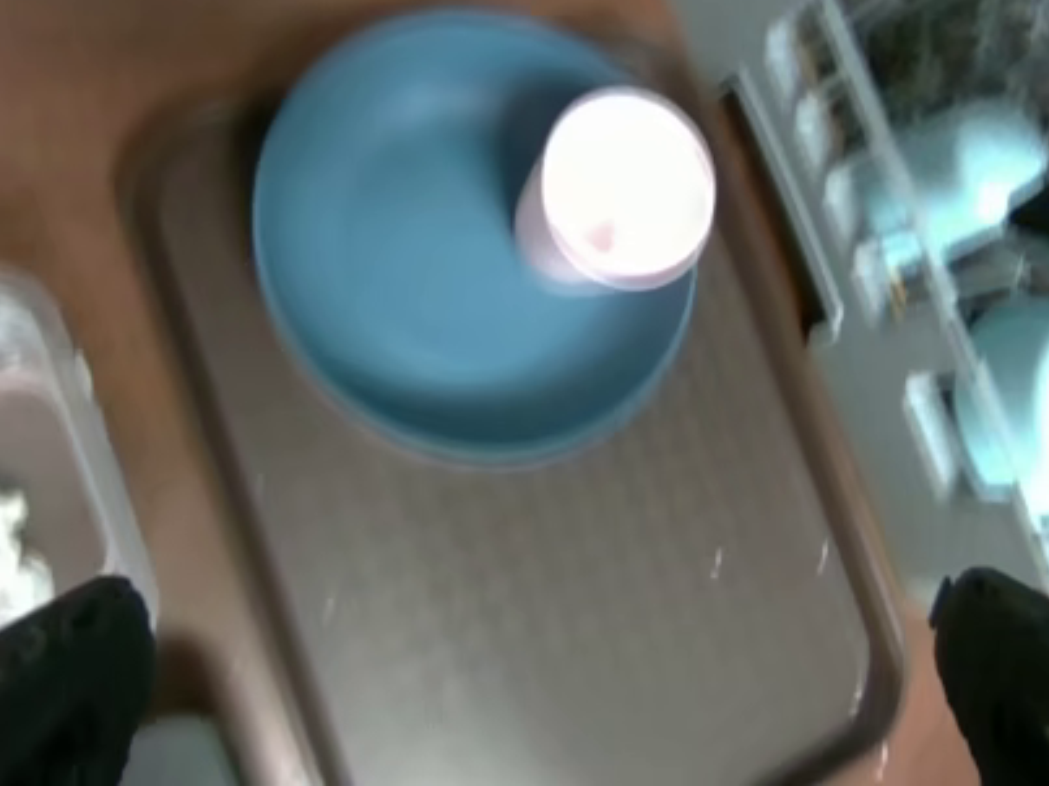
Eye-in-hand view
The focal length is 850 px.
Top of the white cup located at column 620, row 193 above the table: 3.6 in
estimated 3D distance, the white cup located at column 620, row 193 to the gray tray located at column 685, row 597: 8.3 in
